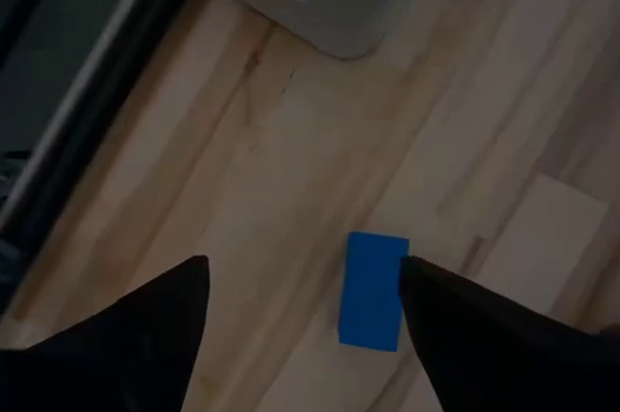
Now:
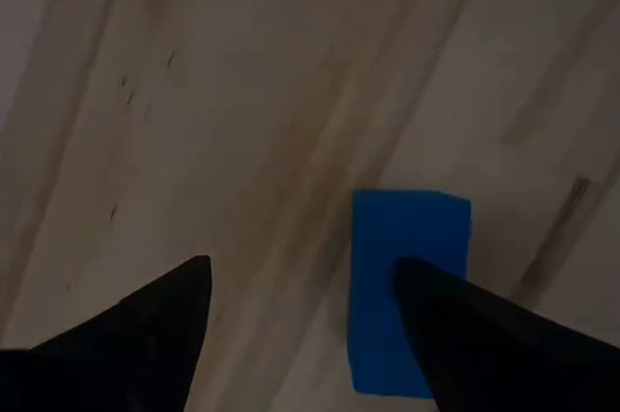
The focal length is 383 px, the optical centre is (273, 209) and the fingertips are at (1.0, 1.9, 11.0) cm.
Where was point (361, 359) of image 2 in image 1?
[344, 323]
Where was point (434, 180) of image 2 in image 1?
[396, 230]
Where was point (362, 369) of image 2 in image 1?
[344, 329]
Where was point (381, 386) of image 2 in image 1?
[354, 340]
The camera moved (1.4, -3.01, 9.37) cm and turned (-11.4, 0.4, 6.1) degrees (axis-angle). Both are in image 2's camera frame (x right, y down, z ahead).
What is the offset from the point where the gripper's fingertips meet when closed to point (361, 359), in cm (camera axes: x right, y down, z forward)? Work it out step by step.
Same point in image 1: (344, 323)
Lens distortion: small
With the camera's turn undone = (344, 323) rotated by (11.4, -0.4, -6.1) degrees = (346, 236)
Parallax in y = 236 - 359 = -123 px
Pixels from centre = 236 - 209 = 27 px
Depth = (focal length × move down - pixels from centre × move ahead) / parallax = (383 × (-3.01) - 27 × 9.37) / (-123) = (-1152.83 - 252.99) / (-123) = -1405.82 / (-123) = 11.4 cm
Right of the camera = (x - centre x) × depth / focal length = (361 - 273) × 11.4 / 383 = 2.6 cm
Down from the camera = (y - centre y) × depth / focal length = (359 - 209) × 11.4 / 383 = 4.5 cm
Offset = (right, down, depth) - fingertips = (2.6, 4.5, 11.4) - (1.0, 1.9, 11.0) = (1.6, 2.6, 0.4) cm
Between the fingers? no
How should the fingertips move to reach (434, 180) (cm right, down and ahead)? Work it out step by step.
Same point in image 1: (396, 230)
Lens distortion: small
With the camera's turn undone = (396, 230) rotated by (11.4, -0.4, -6.1) degrees = (392, 140)
Parallax in x = 392 - 434 = -42 px
Pixels from centre = 392 - 273 = 119 px
Depth = (focal length × move right - pixels from centre × move ahead) / parallax = (383 × 1.4 - 119 × 9.37) / (-42) = (536.2 - 1115.03) / (-42) = -578.83 / (-42) = 13.8 cm
Right of the camera = (x - centre x) × depth / focal length = (434 - 273) × 13.8 / 383 = 5.8 cm
Down from the camera = (y - centre y) × depth / focal length = (180 - 209) × 13.8 / 383 = -1.0 cm
Offset = (right, down, depth) - fingertips = (5.8, -1.0, 13.8) - (1.0, 1.9, 11.0) = (4.8, -2.9, 2.8) cm
Between the fingers? no
